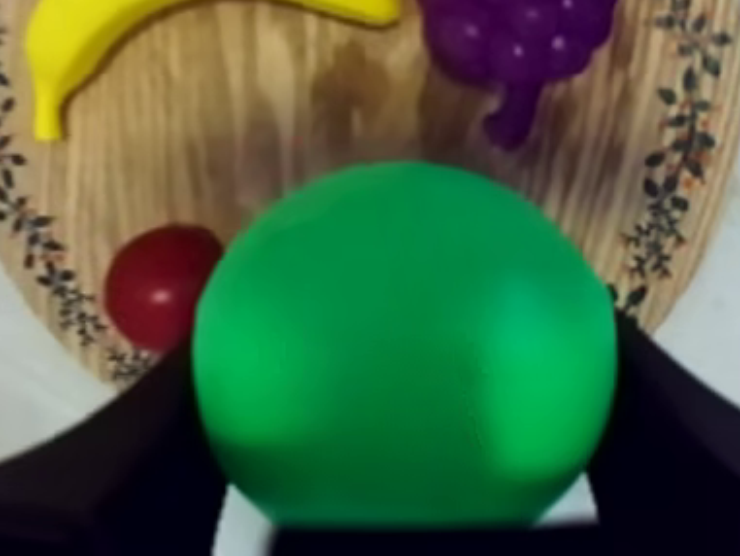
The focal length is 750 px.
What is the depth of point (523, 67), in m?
0.24
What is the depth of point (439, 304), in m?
0.10
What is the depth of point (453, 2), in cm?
23.8
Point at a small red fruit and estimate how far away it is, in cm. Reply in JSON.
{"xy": [162, 286], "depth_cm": 26.5}
